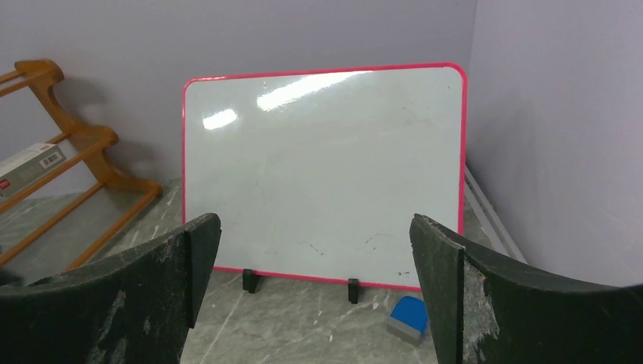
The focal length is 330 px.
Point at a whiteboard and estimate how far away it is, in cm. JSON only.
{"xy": [324, 149], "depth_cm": 46.0}
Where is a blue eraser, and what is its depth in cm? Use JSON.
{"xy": [407, 321], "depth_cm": 40.9}
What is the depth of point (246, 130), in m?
0.49
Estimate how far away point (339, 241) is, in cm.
46.0
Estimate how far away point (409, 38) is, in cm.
60.7
